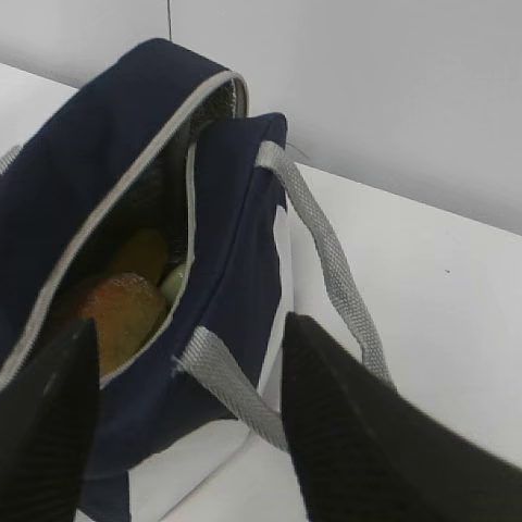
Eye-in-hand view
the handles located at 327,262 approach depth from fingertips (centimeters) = 15.0
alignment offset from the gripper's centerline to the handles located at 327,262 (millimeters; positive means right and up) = 76, -53
